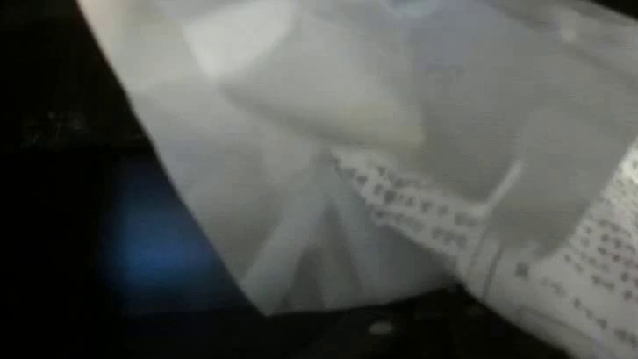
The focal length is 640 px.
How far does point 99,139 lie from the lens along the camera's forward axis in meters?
0.505

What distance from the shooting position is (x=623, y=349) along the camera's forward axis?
0.102 meters

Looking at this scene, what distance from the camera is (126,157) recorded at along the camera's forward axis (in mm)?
528

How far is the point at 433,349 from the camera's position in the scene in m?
0.113

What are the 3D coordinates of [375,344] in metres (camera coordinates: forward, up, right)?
(0.109, -0.028, 0.010)

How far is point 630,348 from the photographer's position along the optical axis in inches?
4.01

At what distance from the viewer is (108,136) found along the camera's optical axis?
1.652 feet

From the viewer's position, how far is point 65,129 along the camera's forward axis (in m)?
0.495

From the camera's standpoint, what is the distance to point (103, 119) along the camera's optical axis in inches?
19.60

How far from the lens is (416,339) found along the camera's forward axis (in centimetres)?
11.3

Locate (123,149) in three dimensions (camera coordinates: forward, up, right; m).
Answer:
(0.520, 0.023, -0.148)
